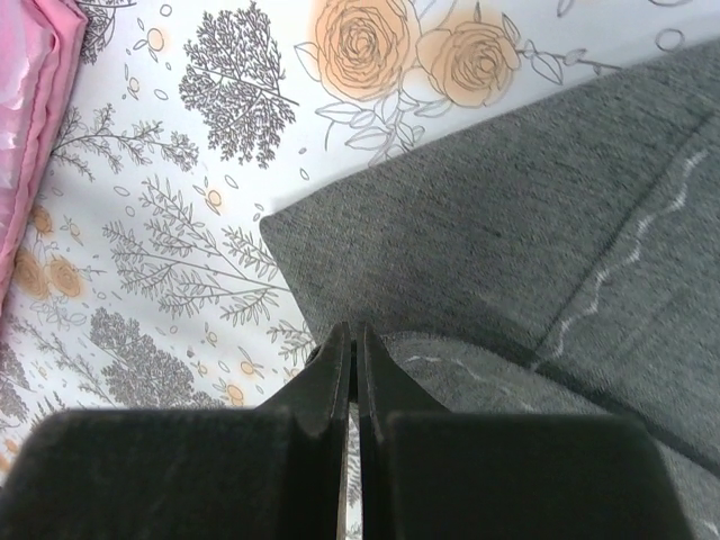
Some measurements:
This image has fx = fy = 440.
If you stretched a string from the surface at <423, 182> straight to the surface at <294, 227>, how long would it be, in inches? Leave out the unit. 2.3
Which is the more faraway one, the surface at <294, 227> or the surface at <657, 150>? surface at <294, 227>
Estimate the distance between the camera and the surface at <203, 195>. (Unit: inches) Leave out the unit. 8.4
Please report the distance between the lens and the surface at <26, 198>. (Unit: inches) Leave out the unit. 10.2
